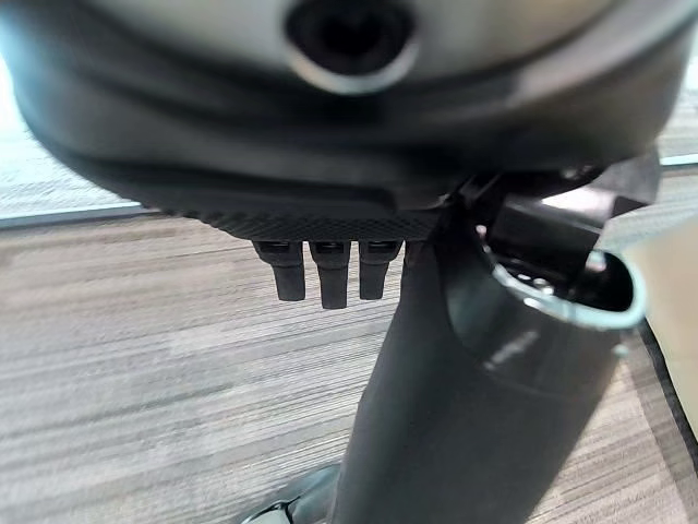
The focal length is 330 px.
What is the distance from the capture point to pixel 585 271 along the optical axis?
2.66 inches

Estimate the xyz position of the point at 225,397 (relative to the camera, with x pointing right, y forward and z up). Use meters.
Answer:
(-0.242, 0.574, -0.213)

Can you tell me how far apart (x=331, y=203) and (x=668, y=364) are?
97.0 cm

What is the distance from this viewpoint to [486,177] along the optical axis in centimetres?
6.6

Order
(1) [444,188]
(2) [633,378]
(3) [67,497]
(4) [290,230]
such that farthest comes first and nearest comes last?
(2) [633,378] > (3) [67,497] > (4) [290,230] > (1) [444,188]

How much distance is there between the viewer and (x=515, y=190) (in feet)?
0.212

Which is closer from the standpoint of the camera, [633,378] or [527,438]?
[527,438]

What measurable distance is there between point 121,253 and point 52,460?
0.348m

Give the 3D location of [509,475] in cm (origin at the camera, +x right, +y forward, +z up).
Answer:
(3.3, 7.5, -4.5)

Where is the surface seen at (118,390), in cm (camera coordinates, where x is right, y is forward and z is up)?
(-41.4, 55.6, -19.3)

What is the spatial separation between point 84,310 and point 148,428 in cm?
23.7

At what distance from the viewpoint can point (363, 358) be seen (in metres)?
0.627

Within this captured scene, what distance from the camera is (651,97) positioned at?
5.3 cm

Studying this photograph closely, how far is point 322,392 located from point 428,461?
554mm

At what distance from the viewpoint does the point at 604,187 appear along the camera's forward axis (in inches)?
2.50

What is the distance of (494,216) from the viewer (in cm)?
6.7

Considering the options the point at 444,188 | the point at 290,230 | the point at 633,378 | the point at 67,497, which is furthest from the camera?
the point at 633,378

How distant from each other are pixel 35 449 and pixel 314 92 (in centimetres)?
75.7

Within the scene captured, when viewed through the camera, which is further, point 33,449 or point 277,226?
point 33,449

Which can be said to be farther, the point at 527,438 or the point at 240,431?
the point at 240,431

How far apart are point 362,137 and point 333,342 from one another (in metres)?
0.593

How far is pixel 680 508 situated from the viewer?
2.199ft

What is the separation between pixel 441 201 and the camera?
70 mm
